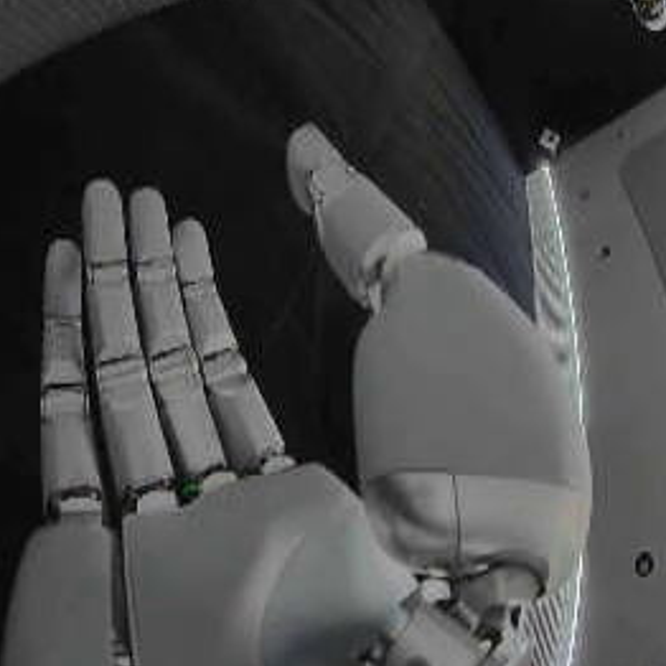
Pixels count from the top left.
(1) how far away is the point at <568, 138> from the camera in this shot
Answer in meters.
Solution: 2.562 meters.
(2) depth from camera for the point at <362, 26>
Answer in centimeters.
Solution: 131.0 centimeters.
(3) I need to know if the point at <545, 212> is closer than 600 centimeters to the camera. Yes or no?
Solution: Yes.
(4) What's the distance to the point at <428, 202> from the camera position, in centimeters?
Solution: 138.6 centimeters.
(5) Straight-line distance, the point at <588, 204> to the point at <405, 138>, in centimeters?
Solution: 191.2 centimeters.
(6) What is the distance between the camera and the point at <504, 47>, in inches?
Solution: 88.5 inches.
